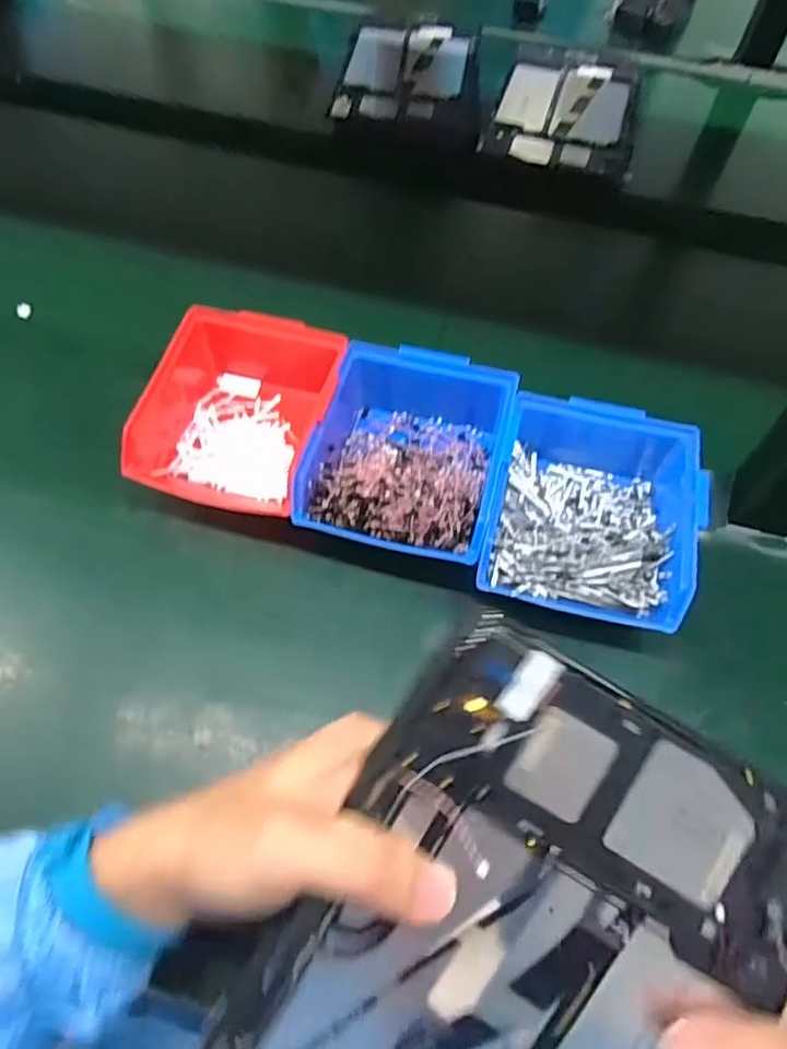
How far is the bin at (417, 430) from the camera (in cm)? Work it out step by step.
Endpoints: (427, 351), (377, 548)
Real span ≈ 13.9 cm
Span in the image = √((427 - 377)² + (548 - 351)²) = 203 px
Focal length ≈ 650 px
Depth = focal length · real span / span in the image = 650 · 13.9 / 203 = 44.5 cm
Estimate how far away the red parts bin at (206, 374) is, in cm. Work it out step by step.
Endpoints: (268, 315), (197, 505)
Real span ≈ 14.7 cm
Span in the image = √((268 - 197)² + (505 - 315)²) = 203 px
Depth = focal length · real span / span in the image = 650 · 14.7 / 203 = 47.1 cm
